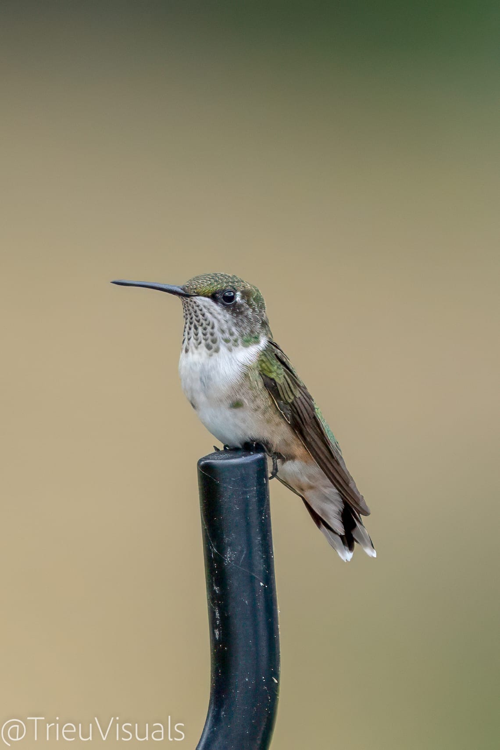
Query: Check whether the hummingbird located at x=262, y=401 measures more than 10 mm from side to side.
Options: Yes | No
Result: Yes
